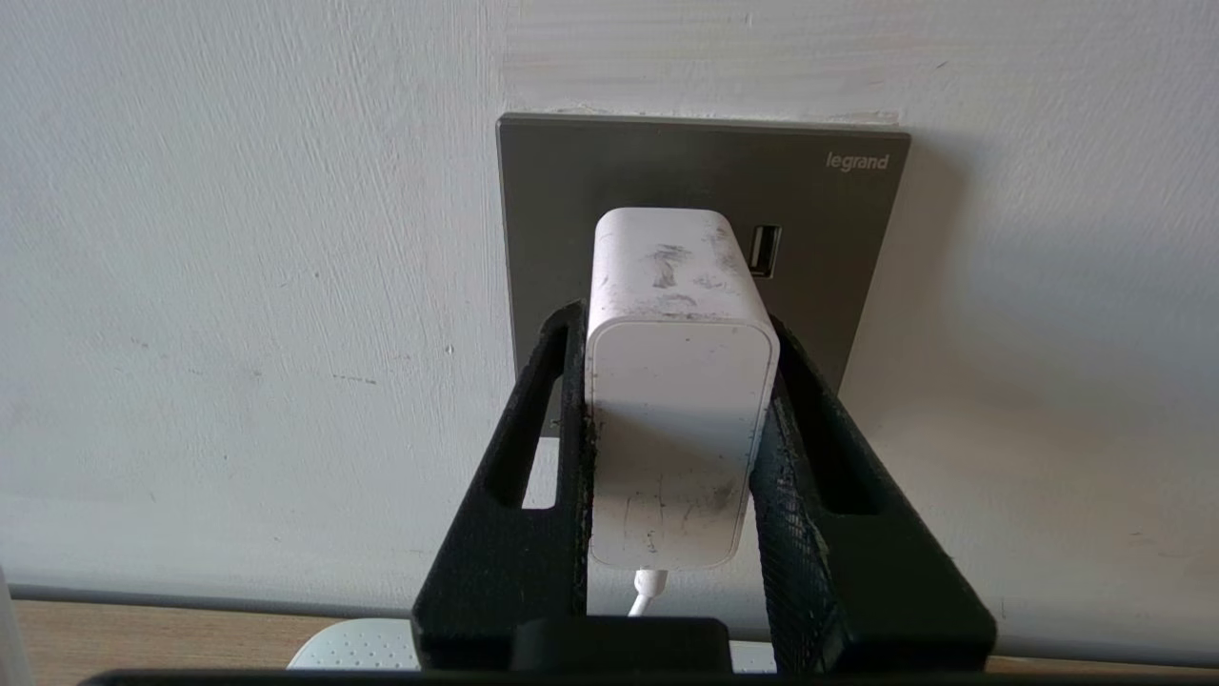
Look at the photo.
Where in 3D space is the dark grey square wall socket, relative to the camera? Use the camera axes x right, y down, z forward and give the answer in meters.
(-0.008, -0.037, 0.143)

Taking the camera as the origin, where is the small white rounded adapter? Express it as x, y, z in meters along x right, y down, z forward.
(0.011, 0.005, 0.098)

